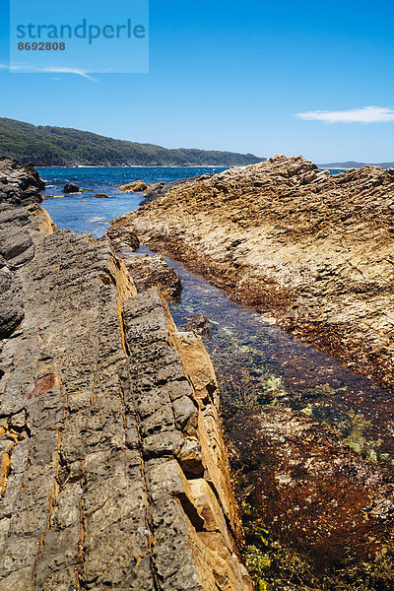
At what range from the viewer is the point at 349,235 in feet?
51.8

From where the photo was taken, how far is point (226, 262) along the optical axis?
19.5 m

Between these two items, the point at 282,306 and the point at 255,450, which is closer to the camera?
the point at 255,450

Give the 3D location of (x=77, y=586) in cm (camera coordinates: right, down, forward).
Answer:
(-124, 301, 363)

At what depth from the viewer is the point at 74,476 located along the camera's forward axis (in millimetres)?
4840

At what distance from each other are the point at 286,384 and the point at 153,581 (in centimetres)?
688

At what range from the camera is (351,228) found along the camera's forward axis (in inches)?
637

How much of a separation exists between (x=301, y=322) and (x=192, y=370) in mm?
6192

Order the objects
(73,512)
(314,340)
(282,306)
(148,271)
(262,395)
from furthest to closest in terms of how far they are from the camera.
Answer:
(148,271), (282,306), (314,340), (262,395), (73,512)

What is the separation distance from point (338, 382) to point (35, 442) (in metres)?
7.66

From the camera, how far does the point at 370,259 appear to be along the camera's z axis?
1386cm

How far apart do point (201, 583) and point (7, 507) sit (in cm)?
282

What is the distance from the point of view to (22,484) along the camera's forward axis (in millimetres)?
4883

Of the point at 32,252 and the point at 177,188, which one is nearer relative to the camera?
the point at 32,252

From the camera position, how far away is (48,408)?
599 cm

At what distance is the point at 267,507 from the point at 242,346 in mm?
5936

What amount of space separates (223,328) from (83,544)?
9.67m

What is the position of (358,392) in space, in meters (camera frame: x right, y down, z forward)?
(4.23, 2.55, 9.20)

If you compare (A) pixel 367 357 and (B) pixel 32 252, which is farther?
(B) pixel 32 252

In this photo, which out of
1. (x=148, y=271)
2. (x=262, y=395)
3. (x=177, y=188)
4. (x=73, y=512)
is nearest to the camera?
(x=73, y=512)

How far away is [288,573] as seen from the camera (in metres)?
5.31

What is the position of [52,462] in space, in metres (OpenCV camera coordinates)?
(-2.10, 2.43, 5.09)

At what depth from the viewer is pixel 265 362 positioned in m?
10.8
